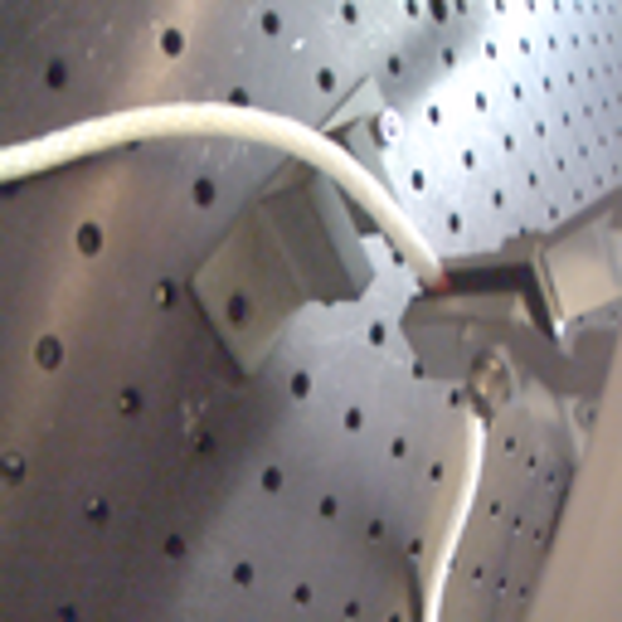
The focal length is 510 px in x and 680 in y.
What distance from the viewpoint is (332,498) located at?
0.170 m

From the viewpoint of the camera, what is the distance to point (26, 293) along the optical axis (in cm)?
11.2

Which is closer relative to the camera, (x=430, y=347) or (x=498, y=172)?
(x=430, y=347)

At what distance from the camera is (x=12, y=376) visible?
11.1cm

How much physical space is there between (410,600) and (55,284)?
159 millimetres

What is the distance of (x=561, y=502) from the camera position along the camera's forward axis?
10.58 inches

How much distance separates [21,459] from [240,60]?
0.105 metres

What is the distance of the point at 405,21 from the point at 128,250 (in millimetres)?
127

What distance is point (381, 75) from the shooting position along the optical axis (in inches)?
7.08

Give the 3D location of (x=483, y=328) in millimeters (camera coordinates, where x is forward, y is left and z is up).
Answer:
(109, -37, -2)

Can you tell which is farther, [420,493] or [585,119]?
[585,119]

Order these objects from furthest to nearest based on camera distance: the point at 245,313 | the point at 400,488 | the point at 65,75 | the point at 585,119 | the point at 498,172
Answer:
the point at 585,119, the point at 498,172, the point at 400,488, the point at 245,313, the point at 65,75

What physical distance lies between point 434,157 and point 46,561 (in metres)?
0.172

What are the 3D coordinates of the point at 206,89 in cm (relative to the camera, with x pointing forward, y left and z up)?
(14.0, 3.2, 4.9)

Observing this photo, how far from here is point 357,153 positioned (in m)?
0.138

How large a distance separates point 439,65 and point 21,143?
160 mm

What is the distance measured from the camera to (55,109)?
0.115 meters

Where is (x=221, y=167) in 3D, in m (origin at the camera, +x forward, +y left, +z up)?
(0.144, 0.027, 0.032)

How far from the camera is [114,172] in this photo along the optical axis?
0.411ft

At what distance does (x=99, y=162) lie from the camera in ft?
0.403

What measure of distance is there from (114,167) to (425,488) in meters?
0.145

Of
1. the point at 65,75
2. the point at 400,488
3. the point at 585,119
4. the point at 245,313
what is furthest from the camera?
the point at 585,119

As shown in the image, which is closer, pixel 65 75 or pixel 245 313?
pixel 65 75
